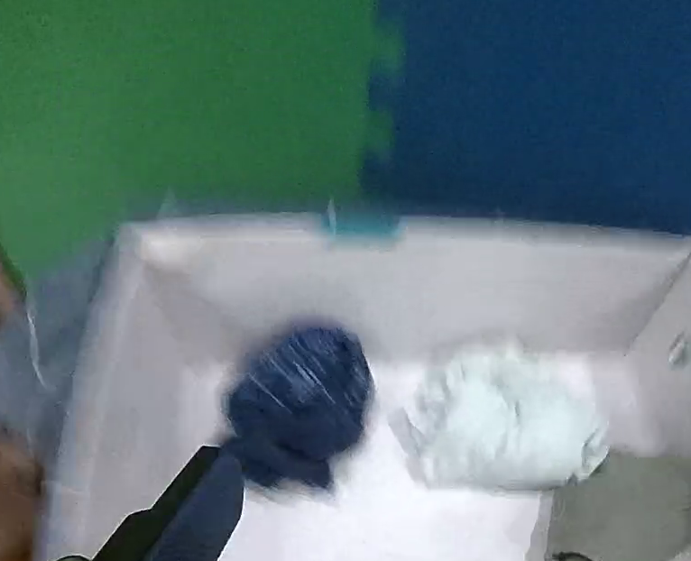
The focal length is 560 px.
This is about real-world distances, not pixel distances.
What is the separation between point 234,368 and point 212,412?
32 mm

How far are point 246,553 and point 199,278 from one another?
0.142m

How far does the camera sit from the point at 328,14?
372 millimetres

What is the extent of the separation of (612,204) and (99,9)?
470mm

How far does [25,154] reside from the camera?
505mm

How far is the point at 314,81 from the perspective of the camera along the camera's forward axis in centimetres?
41.7

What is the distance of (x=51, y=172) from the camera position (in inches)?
20.24

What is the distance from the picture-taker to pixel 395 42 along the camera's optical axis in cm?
38.0

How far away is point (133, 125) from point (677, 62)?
1.484 feet

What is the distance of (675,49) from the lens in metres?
0.320

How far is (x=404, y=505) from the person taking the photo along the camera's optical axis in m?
0.282

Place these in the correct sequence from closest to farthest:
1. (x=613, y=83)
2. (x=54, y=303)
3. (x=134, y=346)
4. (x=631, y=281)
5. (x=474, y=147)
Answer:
(x=134, y=346)
(x=631, y=281)
(x=613, y=83)
(x=474, y=147)
(x=54, y=303)

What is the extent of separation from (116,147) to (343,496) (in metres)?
0.379

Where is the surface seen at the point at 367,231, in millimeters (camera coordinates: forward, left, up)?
(257, -10, 23)

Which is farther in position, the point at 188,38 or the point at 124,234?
the point at 124,234

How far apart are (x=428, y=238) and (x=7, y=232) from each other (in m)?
0.547

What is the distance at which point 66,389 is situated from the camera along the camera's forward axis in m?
0.462

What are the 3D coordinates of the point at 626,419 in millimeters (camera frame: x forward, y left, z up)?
(308, -173, -89)

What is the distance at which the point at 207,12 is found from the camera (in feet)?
1.254

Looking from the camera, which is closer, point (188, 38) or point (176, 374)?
point (176, 374)

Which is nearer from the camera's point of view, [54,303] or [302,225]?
[302,225]

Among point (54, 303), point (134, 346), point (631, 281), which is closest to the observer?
point (134, 346)

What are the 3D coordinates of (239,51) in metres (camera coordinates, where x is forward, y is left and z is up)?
(0.404, 0.089, 0.175)
